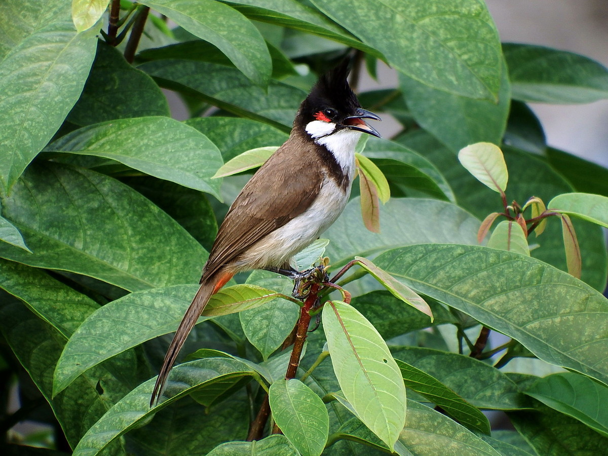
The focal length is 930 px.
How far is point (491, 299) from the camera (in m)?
0.431
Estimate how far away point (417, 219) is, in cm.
52.9
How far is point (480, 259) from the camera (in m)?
0.436
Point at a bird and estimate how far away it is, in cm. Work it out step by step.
Location: (283, 197)
Opposite edges: (150, 404), (354, 95)
Apparent size = √((354 - 150)² + (404 - 95)²) = 370 px
Real size ≈ 21.1 cm
Depth = focal length · real size / apparent size = 930 · 21.1 / 370 = 53.0 cm
